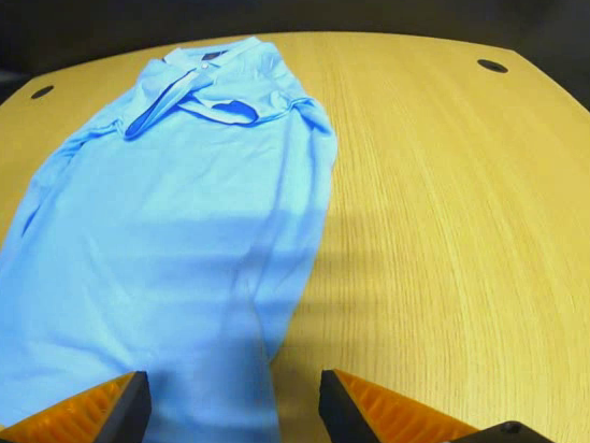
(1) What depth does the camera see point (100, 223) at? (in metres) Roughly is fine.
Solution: approx. 0.25 metres
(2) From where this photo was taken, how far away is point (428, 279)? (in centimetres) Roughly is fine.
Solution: approx. 21 centimetres
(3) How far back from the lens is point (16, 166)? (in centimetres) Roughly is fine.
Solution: approx. 33 centimetres
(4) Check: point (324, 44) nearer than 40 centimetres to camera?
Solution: no
